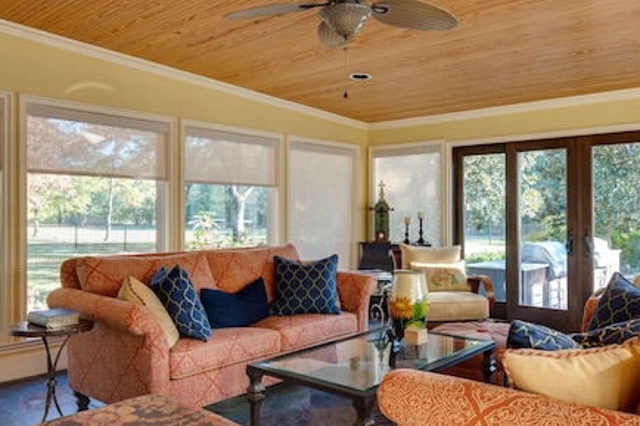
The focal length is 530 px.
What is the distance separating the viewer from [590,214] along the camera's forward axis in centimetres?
515

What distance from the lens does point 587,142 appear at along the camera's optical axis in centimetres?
515

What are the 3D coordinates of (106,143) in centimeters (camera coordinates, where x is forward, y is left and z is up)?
(433, 171, 56)

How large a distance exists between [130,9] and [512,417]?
10.3ft

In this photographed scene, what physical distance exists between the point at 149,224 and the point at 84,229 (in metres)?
0.55

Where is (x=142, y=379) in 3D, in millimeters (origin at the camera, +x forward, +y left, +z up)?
(2803, 921, -868)

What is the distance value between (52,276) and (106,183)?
829 mm

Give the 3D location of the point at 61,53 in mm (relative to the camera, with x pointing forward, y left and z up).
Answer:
(4004, 1907, 1177)

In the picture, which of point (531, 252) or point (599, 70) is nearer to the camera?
point (599, 70)

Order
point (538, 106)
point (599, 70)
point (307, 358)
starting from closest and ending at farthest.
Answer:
point (307, 358)
point (599, 70)
point (538, 106)

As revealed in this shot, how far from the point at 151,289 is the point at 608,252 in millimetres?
4277

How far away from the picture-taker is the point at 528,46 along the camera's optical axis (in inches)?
146

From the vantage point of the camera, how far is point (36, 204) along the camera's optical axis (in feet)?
13.1

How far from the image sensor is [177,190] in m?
4.77

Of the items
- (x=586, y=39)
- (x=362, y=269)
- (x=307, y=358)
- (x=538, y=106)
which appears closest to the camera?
(x=307, y=358)

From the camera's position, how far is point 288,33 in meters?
3.60

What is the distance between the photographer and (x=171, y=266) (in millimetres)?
3540

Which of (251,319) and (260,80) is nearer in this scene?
(251,319)

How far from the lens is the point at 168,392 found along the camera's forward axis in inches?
112

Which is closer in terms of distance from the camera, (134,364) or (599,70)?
(134,364)

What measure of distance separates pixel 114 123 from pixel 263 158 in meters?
1.61

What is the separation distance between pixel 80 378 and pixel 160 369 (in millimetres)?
772

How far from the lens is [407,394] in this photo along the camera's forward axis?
1.52 m
